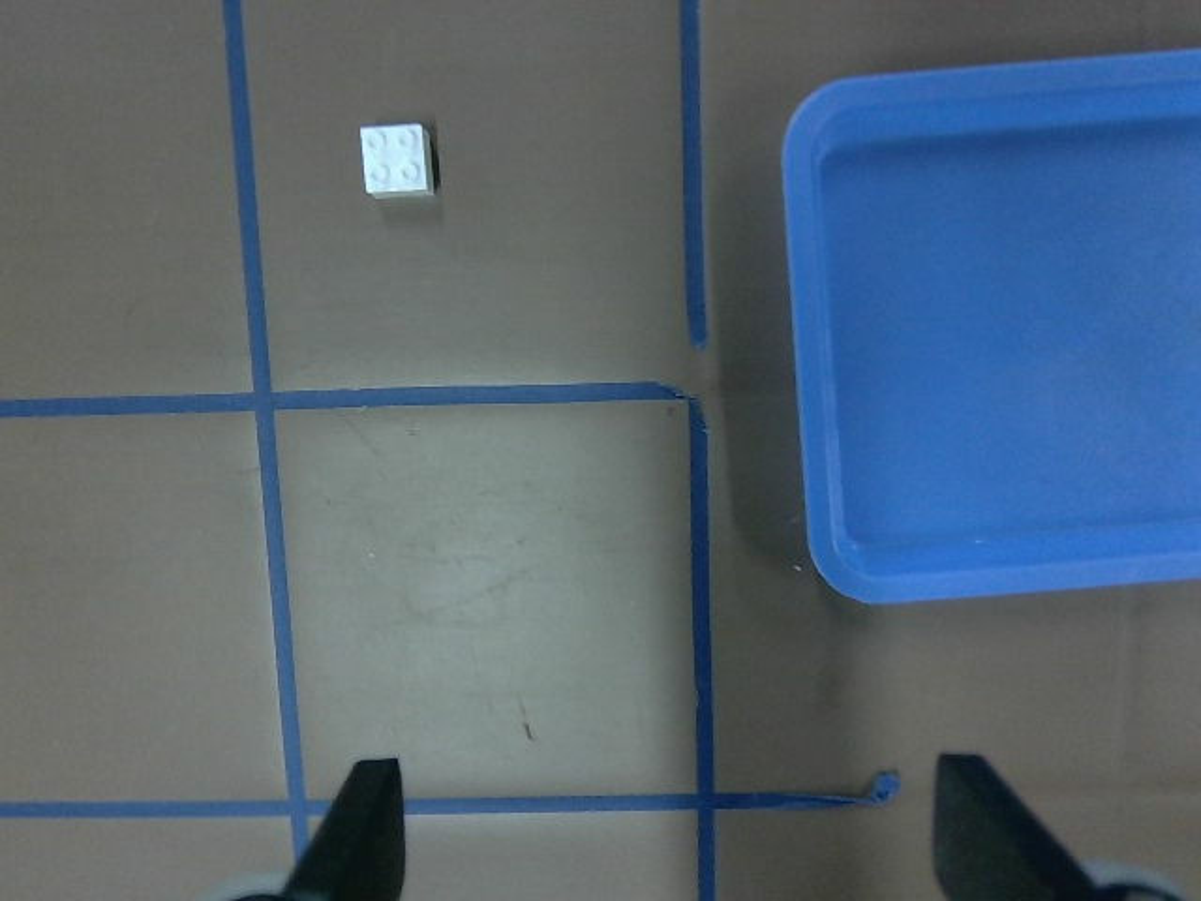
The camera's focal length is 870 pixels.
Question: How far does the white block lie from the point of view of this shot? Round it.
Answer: 18 in

